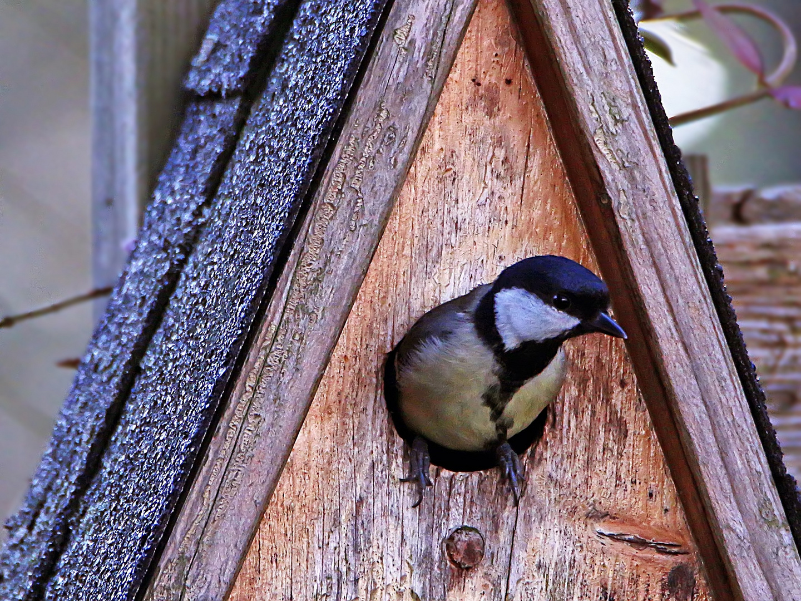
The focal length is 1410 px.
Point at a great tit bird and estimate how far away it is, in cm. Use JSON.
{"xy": [490, 363], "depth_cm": 34.6}
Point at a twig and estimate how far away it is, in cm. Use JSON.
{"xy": [717, 107], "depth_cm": 45.5}
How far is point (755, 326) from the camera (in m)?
0.495
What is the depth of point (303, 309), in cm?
30.1
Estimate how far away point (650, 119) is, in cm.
31.7
